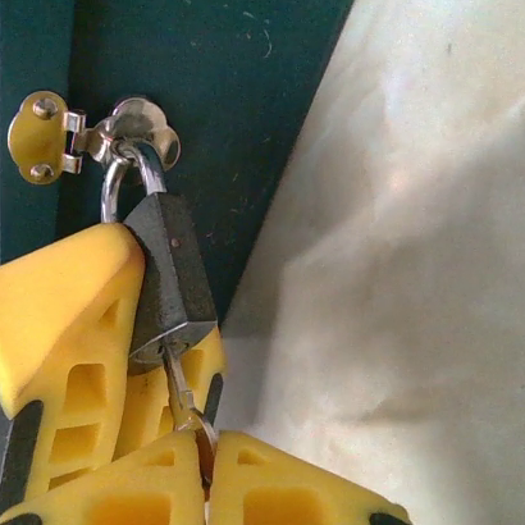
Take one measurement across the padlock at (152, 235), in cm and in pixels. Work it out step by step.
Real span ≈ 4.8 cm
Edge pixels: (136, 142), (174, 354)
Apparent span = sqrt((174 - 136)^2 + (354 - 142)^2) = 215 px
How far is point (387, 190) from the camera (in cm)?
10.4
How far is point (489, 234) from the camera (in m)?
0.082
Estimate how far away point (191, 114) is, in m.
0.124
